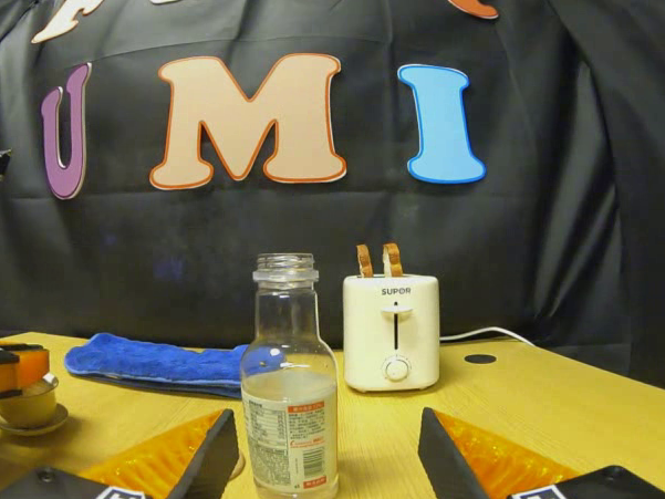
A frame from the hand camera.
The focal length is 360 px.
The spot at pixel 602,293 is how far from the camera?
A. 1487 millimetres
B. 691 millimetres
B. 691 millimetres

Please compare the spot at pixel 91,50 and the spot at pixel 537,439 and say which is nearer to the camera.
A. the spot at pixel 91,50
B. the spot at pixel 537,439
B. the spot at pixel 537,439

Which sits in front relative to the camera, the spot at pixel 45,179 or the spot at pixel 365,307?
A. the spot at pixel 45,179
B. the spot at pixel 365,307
B. the spot at pixel 365,307

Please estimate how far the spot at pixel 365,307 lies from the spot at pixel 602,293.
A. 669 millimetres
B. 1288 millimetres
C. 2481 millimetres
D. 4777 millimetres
A. 669 millimetres

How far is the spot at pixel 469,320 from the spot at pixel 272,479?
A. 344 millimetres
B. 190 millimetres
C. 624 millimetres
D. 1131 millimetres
C. 624 millimetres

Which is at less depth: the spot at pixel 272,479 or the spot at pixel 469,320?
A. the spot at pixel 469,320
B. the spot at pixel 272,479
B. the spot at pixel 272,479

